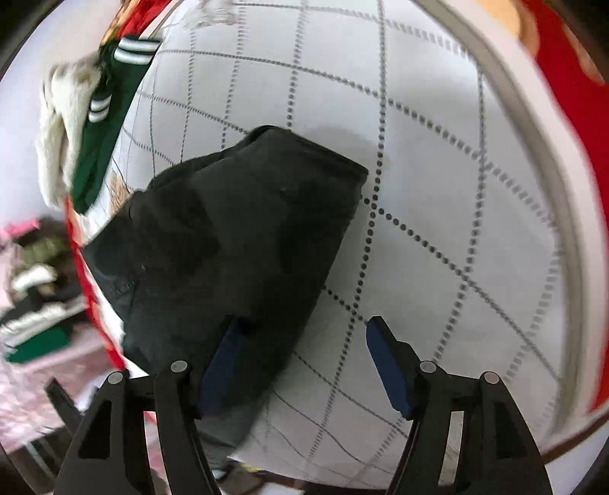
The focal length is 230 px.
So how far away from us is the surface at <403, 254> in this picture? A rough figure will do.
12 cm.
I'd like the distance from the camera to the surface at <402, 222>. A rough figure will do.
12 cm.
Tell me the distance from the viewpoint to the surface at <496, 313>. A rough figure will do.
10 cm.
Which has the larger distance to the camera, the surface at <420, 230> or the surface at <446, 392>?
The surface at <420, 230>.
From where this photo was taken, how far away is the surface at <423, 144>? A rough figure will do.
10 cm.
How far off is the surface at <443, 256> from whoever took this picture? A rough figure will do.
11 cm.
